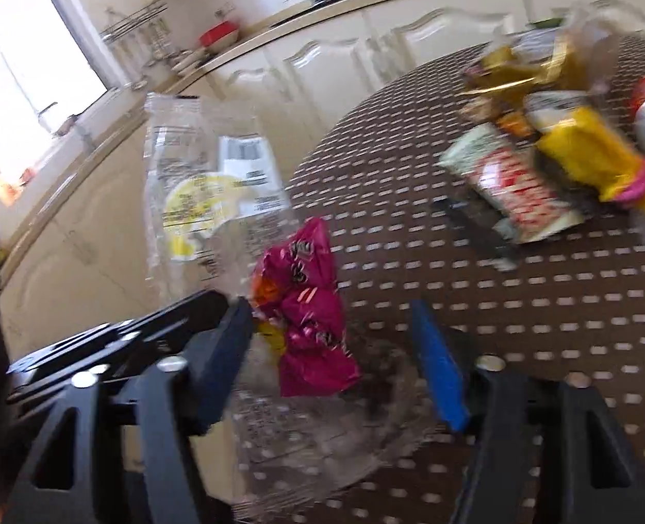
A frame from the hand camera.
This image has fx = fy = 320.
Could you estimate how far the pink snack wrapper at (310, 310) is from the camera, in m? 0.117 m
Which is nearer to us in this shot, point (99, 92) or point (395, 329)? point (395, 329)
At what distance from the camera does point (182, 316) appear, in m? 0.126 m
